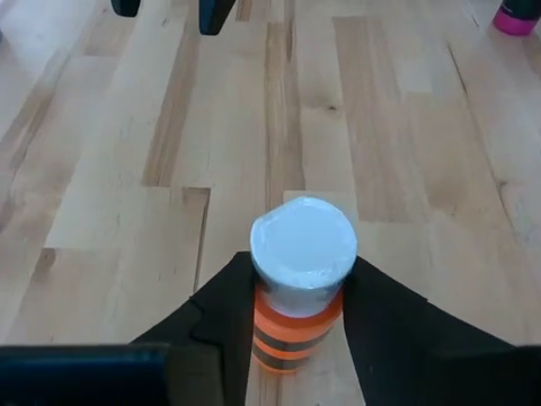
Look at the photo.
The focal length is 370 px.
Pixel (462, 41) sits 31.7 centimetres from the camera.
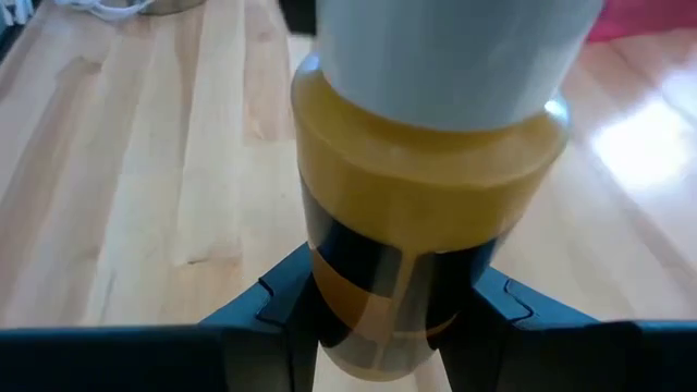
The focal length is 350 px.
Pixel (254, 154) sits 27.0 centimetres from the camera.
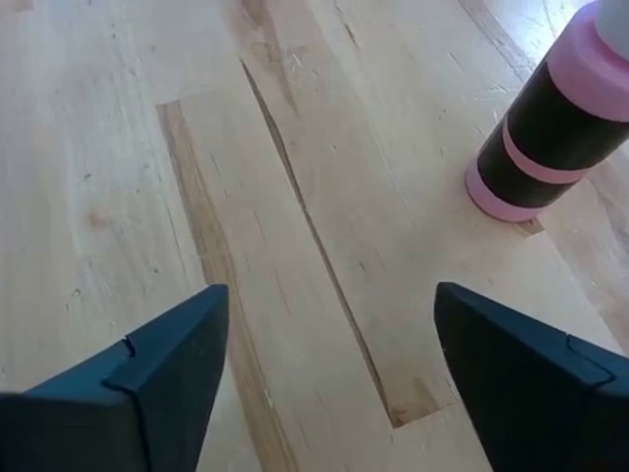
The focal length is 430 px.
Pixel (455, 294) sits 9.8 centimetres from the camera.
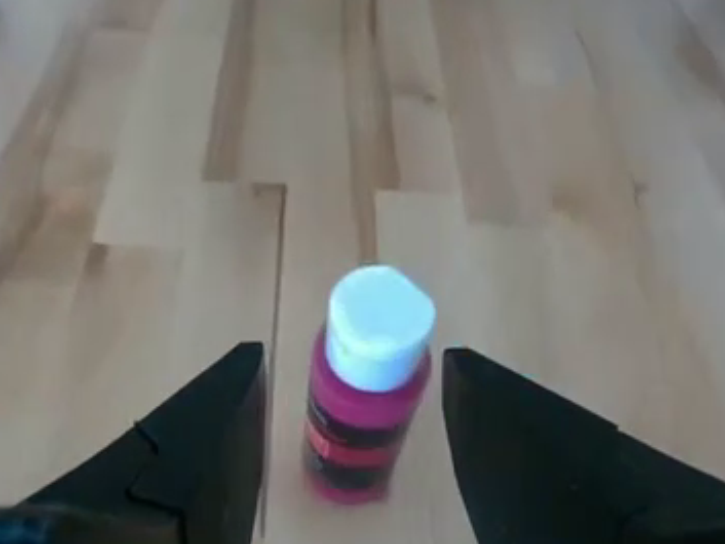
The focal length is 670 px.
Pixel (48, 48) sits 37.7 centimetres from the camera.
